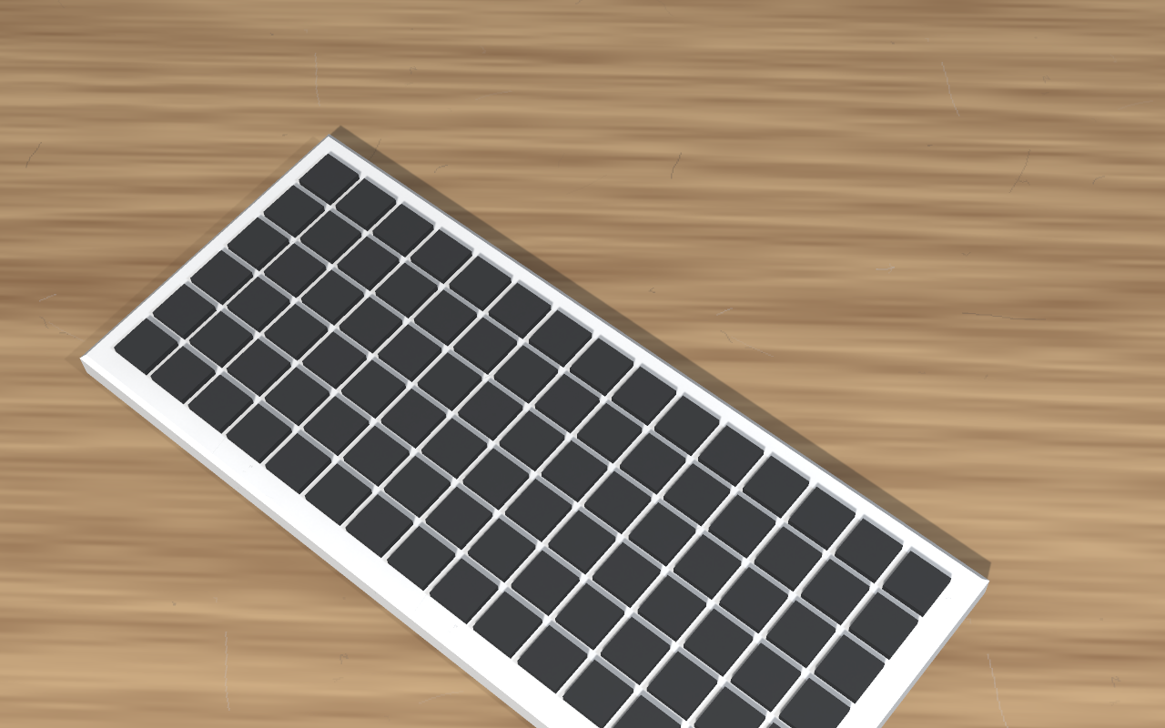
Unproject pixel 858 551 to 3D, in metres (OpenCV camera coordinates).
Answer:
(0.091, 0.062, 0.601)

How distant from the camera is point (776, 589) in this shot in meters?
0.594

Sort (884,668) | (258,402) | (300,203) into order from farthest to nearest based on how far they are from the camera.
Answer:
1. (300,203)
2. (258,402)
3. (884,668)

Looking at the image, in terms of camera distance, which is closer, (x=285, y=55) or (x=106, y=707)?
(x=106, y=707)

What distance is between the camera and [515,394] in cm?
63.8

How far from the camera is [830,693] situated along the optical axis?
575mm

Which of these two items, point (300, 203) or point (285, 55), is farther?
point (285, 55)

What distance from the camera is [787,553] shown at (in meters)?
0.601

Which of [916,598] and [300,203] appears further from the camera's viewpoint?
[300,203]

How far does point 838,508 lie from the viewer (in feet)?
1.998

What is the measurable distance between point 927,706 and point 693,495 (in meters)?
0.103

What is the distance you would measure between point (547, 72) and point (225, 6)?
14.0 cm

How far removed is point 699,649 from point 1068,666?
0.401ft

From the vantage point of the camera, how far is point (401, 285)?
66.0 cm

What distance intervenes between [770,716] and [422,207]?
234 mm

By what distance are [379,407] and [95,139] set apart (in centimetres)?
18.2

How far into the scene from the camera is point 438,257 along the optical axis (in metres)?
0.666

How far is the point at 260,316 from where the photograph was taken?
655mm

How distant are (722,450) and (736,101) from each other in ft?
0.551

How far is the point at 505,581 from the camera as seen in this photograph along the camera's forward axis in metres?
0.601

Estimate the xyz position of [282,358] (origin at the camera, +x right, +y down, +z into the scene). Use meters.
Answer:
(-0.106, -0.002, 0.646)

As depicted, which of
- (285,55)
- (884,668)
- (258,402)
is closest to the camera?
(884,668)

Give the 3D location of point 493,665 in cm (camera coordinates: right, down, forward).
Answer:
(-2.9, 9.7, 58.6)
